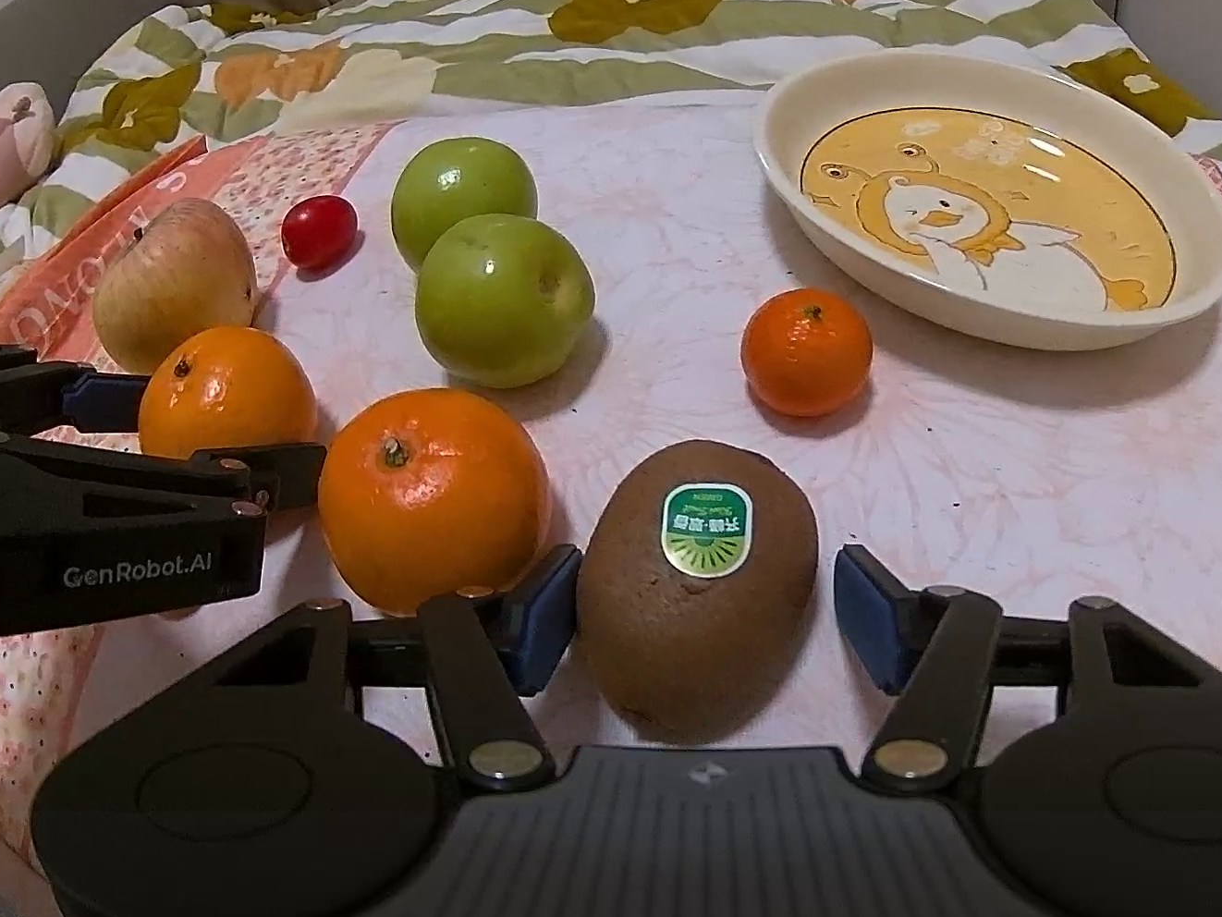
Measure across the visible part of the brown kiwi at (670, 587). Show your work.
Actual size ≈ 4.8 cm
Edge pixels: (580, 569), (803, 615)
Size in the image = √((803 − 580)² + (615 − 569)²) = 228 px
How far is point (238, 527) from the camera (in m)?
0.11
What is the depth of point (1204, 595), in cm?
15.2
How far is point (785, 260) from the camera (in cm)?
24.8
